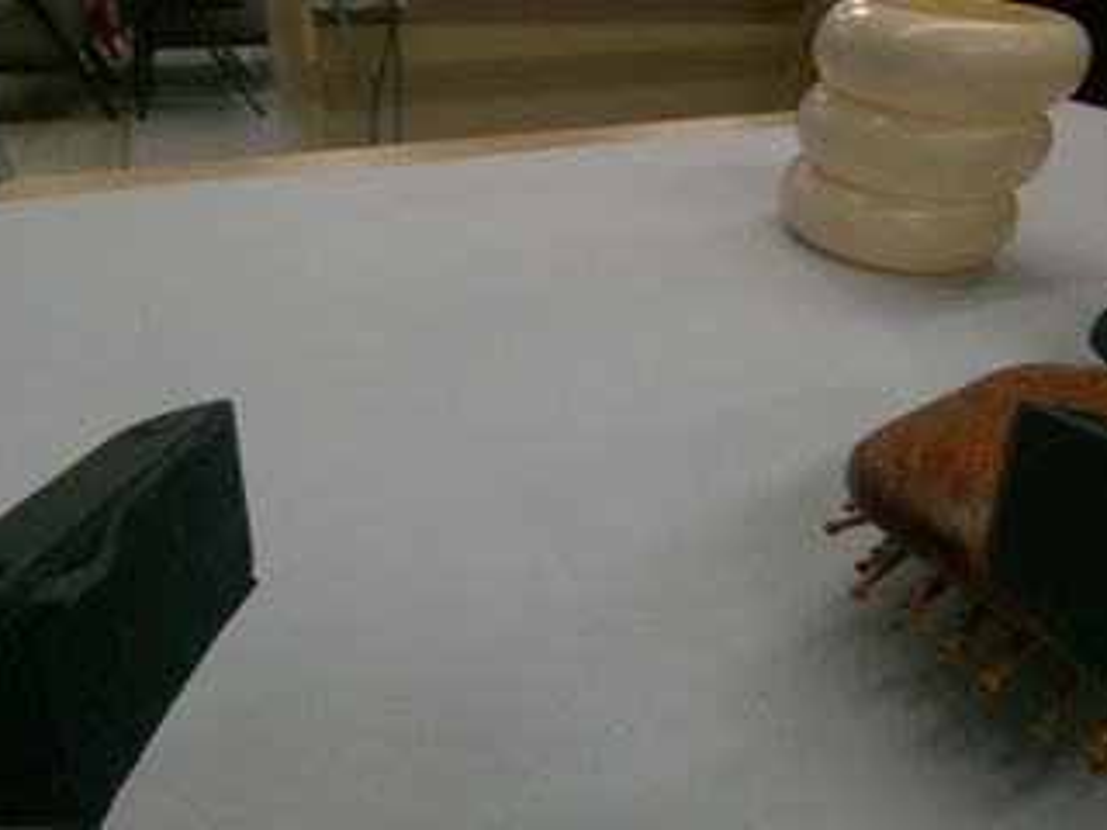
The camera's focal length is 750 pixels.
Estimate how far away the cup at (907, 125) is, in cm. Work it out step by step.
True size ~ 9.7 cm
Edges: (803, 101), (1042, 158)
Apparent size = sqrt((1042 - 803)**2 + (158 - 101)**2) = 246 px
Depth = focal length * true size / apparent size = 750 * 9.7 / 246 = 29.6 cm
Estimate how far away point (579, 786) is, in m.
0.137
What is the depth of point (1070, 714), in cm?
15.3
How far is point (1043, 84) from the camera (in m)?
0.279
